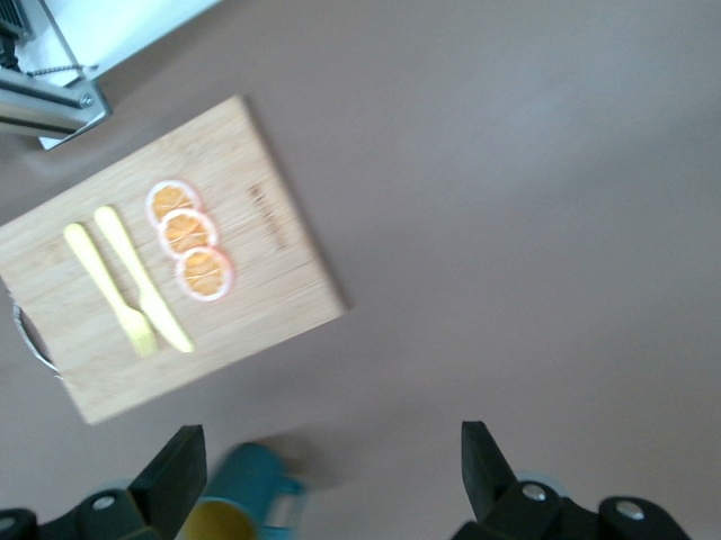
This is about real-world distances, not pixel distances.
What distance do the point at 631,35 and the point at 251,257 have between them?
402mm

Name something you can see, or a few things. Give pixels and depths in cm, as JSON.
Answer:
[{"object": "cup", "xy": [242, 495], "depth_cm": 41.1}]

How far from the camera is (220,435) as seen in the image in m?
0.493

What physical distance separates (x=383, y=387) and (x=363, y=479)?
0.379ft

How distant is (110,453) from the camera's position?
51.1 cm

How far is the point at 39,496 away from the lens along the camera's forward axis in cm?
53.5

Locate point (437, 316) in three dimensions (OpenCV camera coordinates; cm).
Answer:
(7.6, 4.6, 44.5)

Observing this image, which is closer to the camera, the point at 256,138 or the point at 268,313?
the point at 256,138

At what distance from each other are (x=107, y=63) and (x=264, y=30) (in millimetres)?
161

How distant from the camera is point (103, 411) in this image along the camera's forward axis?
489 millimetres

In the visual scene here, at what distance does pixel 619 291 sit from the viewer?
422mm

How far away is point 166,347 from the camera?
0.464 metres

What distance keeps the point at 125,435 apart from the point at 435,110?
49.6 cm

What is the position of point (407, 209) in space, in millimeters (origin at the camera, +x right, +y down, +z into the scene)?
(43, -61, 428)

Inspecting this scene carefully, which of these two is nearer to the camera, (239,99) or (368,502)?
(239,99)

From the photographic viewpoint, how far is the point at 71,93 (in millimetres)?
416

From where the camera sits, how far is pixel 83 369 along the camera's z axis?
0.479m

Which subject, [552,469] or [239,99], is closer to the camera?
[239,99]
